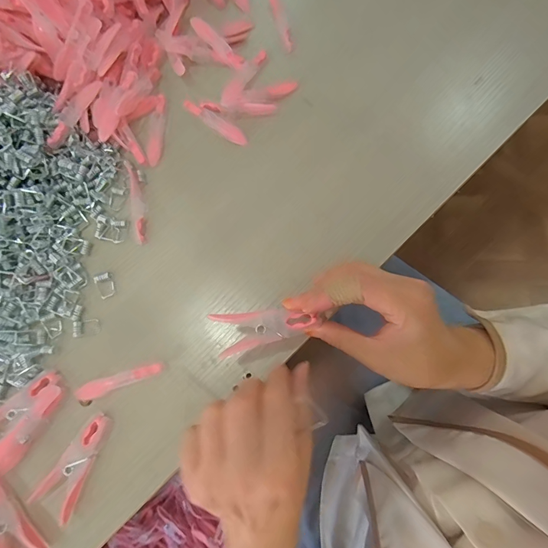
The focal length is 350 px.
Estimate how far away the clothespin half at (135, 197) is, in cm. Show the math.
Opposite edges: (131, 162), (141, 244)
Physical span ≈ 7.9 cm
Apparent span = √((141 − 131)² + (244 − 162)²) = 83 px
Distance from the camera = focal length × physical span ÷ apparent span = 350 × 7.9 ÷ 83 = 33.3 cm
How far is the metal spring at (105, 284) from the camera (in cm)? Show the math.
Opposite edges: (100, 273), (111, 296)
Physical span ≈ 2.4 cm
Apparent span = √((111 − 100)² + (296 − 273)²) = 25 px
Distance from the camera = focal length × physical span ÷ apparent span = 350 × 2.4 ÷ 25 = 33.6 cm
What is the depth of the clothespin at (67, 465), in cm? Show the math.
Opposite edges: (102, 413), (44, 498)
Physical span ≈ 8.1 cm
Apparent span = √((102 − 44)² + (498 − 413)²) = 103 px
Distance from the camera = focal length × physical span ÷ apparent span = 350 × 8.1 ÷ 103 = 27.5 cm
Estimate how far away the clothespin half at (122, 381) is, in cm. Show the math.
Opposite edges: (75, 396), (163, 367)
Physical span ≈ 7.7 cm
Apparent span = √((163 − 75)² + (396 − 367)²) = 93 px
Distance from the camera = focal length × physical span ÷ apparent span = 350 × 7.7 ÷ 93 = 29.0 cm
